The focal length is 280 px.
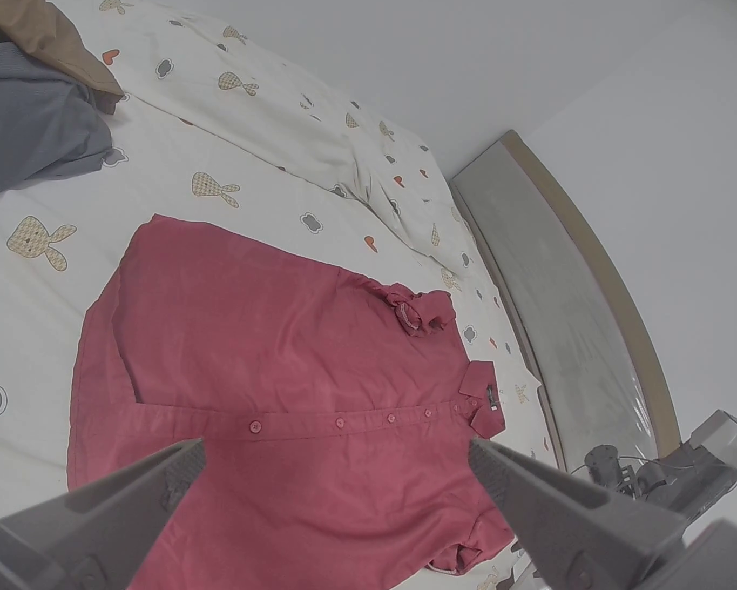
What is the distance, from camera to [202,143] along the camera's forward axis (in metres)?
0.406

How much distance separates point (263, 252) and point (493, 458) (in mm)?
358

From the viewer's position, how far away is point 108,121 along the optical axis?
0.287 meters

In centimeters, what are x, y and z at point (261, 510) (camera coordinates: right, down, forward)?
(-9.5, 20.3, 20.8)

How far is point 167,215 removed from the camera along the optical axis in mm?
300

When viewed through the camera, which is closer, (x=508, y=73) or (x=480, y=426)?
(x=480, y=426)

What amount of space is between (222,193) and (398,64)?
86.9 centimetres

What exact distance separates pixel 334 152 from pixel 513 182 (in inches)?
36.69

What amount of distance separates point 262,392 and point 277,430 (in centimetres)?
4.3

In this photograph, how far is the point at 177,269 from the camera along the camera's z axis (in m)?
0.268

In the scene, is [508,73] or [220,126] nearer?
[220,126]

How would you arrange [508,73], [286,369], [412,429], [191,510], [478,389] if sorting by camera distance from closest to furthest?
1. [191,510]
2. [286,369]
3. [412,429]
4. [478,389]
5. [508,73]

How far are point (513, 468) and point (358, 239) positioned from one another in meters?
0.530

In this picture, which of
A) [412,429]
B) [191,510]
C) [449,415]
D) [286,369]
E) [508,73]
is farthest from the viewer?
[508,73]

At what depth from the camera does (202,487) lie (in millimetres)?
185

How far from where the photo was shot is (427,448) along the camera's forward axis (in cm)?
40.1

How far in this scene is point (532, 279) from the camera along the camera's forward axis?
3.267 feet

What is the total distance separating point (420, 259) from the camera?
28.16 inches

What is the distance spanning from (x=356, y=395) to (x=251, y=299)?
0.606 ft

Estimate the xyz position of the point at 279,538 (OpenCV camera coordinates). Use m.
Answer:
(-0.077, 0.231, 0.202)

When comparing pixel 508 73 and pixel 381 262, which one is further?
pixel 508 73

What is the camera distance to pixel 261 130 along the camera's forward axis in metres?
0.477

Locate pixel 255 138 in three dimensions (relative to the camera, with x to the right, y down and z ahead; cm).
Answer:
(-21.3, -30.9, 47.7)
